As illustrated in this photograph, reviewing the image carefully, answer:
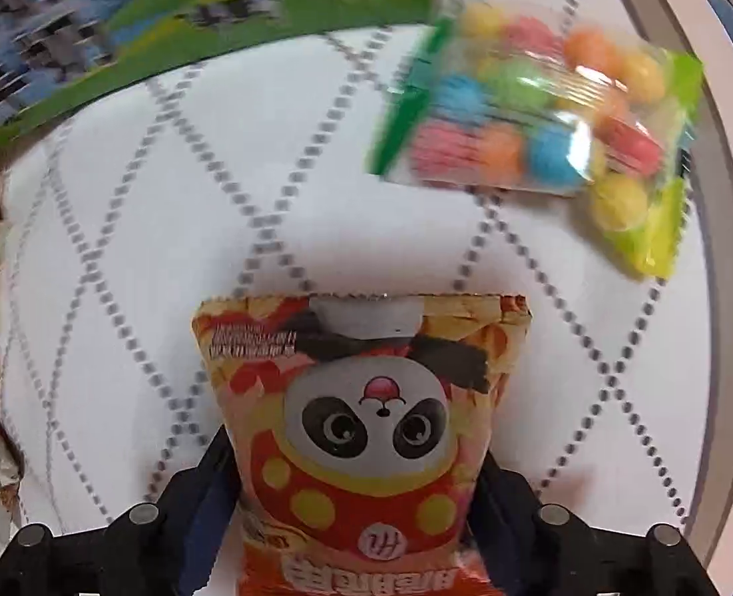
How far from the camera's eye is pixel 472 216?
0.396 feet

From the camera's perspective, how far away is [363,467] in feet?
0.25

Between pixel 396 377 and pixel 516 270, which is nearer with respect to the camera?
pixel 396 377

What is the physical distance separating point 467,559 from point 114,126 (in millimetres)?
202

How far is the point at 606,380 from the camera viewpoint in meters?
0.11

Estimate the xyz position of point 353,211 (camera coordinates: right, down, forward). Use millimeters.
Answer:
(-4, -27, 127)

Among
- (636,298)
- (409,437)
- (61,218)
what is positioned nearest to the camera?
(409,437)

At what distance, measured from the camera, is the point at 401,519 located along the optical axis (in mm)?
78

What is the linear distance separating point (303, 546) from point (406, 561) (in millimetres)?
24

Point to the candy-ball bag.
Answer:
[543, 128]

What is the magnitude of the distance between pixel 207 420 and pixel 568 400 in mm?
118

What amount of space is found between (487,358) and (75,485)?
0.18 m

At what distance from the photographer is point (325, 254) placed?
12.7 centimetres

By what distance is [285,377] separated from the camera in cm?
8.0

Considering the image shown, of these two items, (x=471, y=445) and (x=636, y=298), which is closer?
(x=471, y=445)

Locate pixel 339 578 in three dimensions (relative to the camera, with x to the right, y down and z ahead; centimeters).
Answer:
(-0.6, 6.8, 8.3)

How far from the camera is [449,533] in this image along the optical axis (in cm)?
8.0

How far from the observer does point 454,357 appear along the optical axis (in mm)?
78

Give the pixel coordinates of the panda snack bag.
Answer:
(363, 448)
